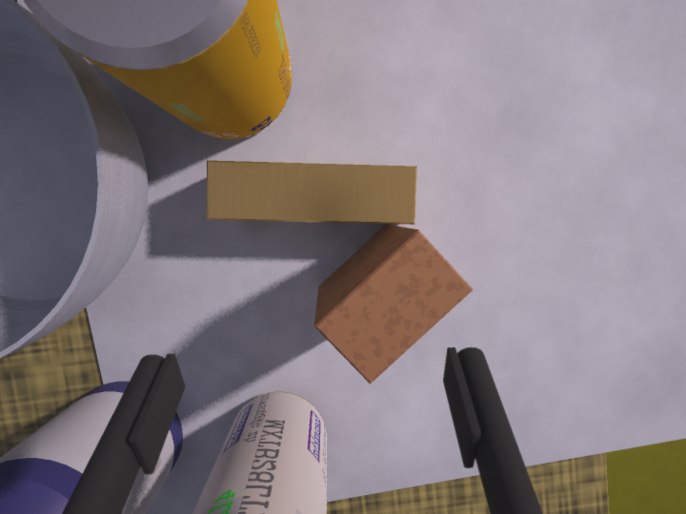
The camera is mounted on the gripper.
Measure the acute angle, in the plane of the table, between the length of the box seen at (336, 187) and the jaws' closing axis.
3°
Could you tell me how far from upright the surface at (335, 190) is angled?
90°
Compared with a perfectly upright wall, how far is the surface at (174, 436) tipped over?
0°
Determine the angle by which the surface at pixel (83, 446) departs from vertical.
0°
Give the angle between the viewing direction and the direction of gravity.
6°
